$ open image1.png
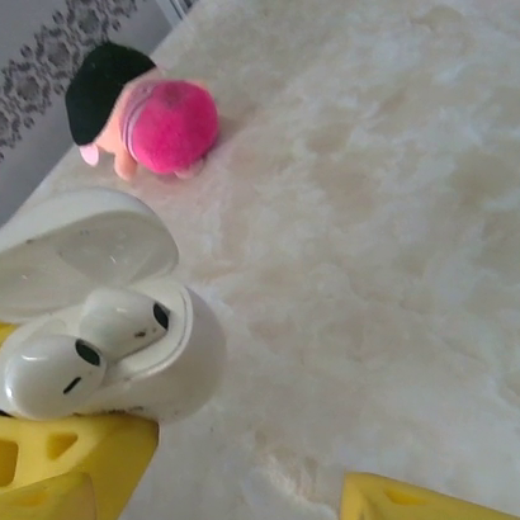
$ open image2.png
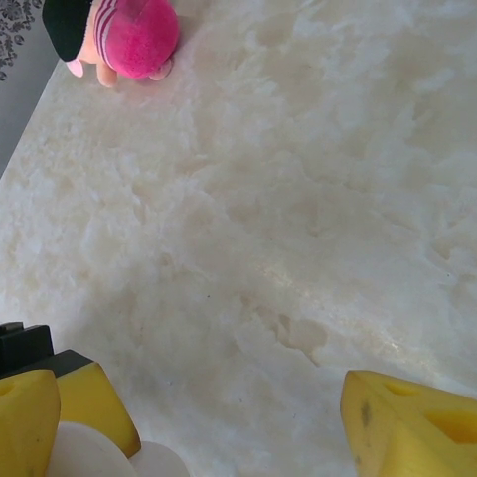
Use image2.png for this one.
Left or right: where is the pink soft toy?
Left.
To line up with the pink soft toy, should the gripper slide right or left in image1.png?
Left.
